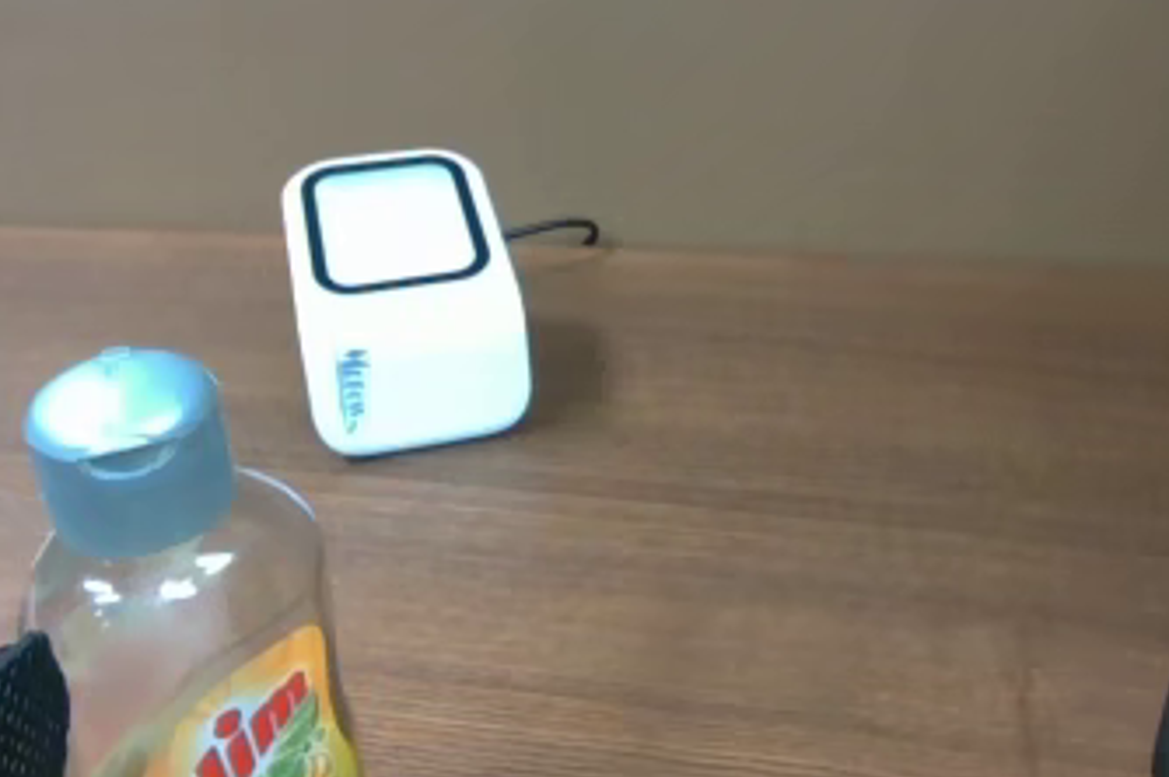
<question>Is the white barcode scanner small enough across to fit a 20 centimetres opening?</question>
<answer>Yes</answer>
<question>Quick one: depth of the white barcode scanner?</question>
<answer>46.4 centimetres</answer>
